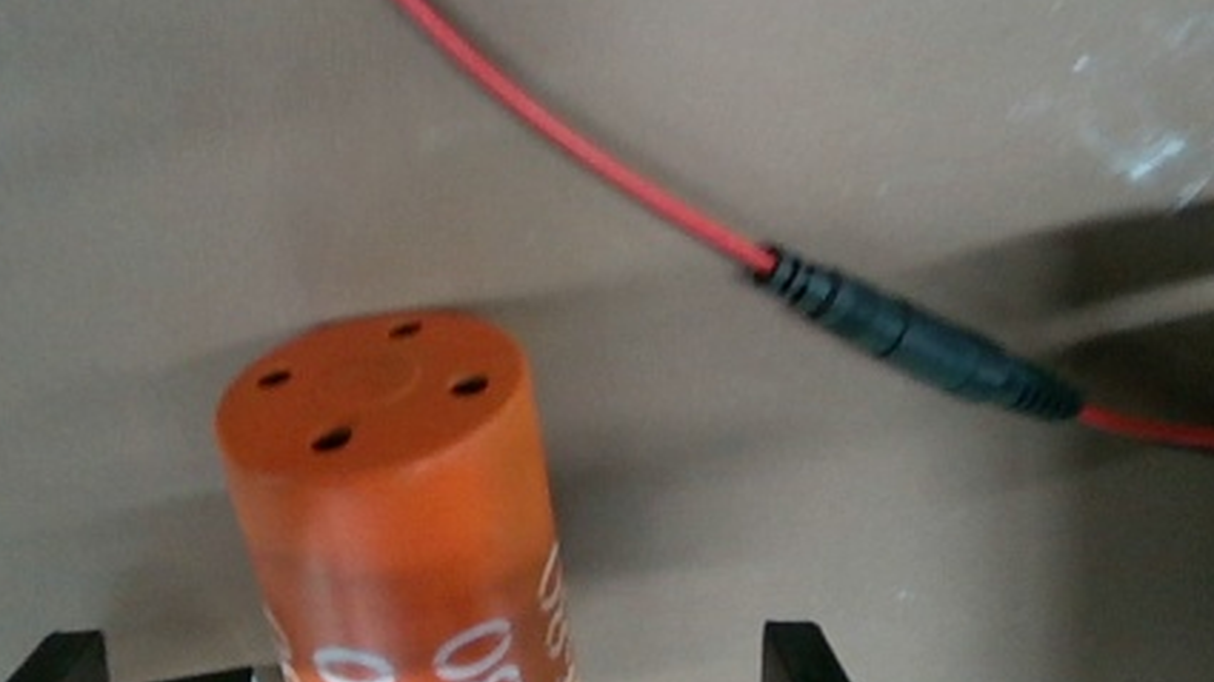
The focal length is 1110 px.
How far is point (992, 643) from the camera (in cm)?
21.1
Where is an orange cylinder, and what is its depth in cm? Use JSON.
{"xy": [418, 609], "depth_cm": 14.8}
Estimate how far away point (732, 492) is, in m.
0.195
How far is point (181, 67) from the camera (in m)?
0.160
